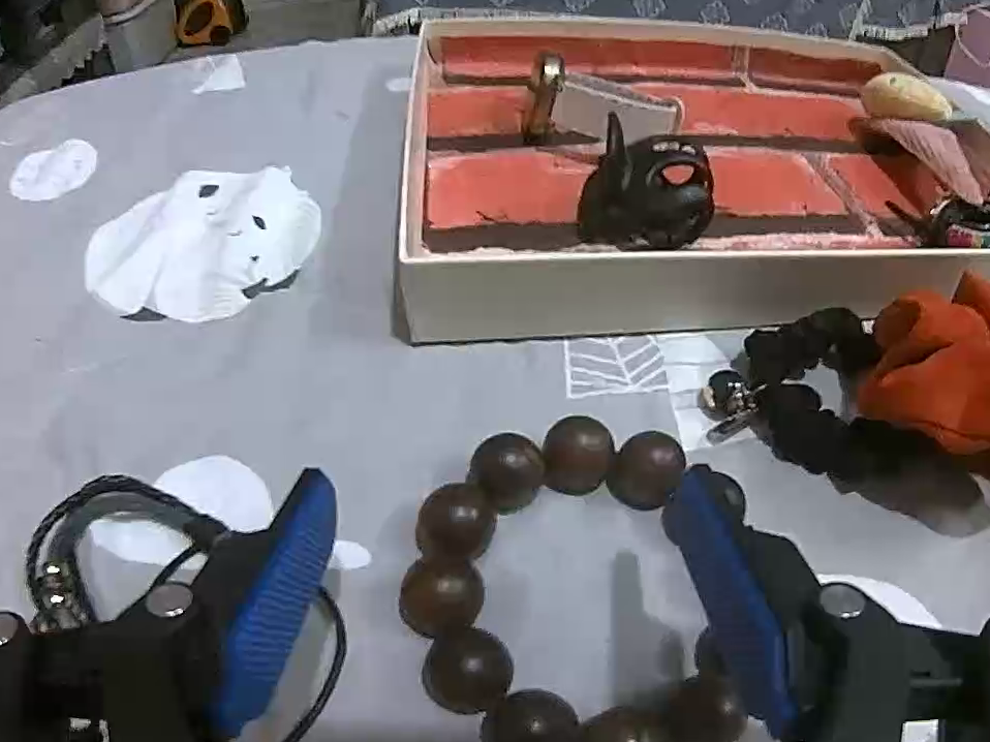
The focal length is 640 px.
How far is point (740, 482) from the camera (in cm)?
16.6
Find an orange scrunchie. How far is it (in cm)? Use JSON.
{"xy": [962, 376], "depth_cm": 13.3}
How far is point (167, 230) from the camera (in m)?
0.24
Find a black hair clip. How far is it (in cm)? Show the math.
Position in the image: (635, 198)
Endpoints: (591, 175), (712, 215)
Apparent size = sqrt((712 - 591)^2 + (215 - 175)^2) = 127 px
Actual size ≈ 4.9 cm
Depth = focal length * actual size / apparent size = 640 * 4.9 / 127 = 24.7 cm
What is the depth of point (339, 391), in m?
0.19
